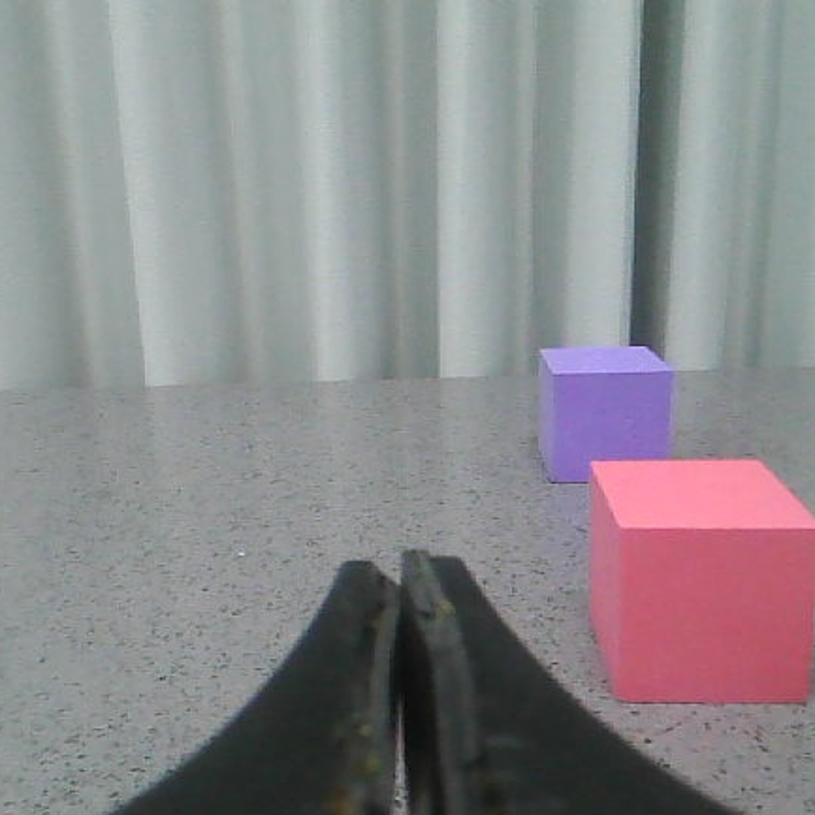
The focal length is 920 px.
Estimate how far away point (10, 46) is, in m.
0.675
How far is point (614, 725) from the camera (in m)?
0.285
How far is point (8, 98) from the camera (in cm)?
68.2
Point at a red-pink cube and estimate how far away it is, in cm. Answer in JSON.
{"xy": [706, 550], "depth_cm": 28.0}
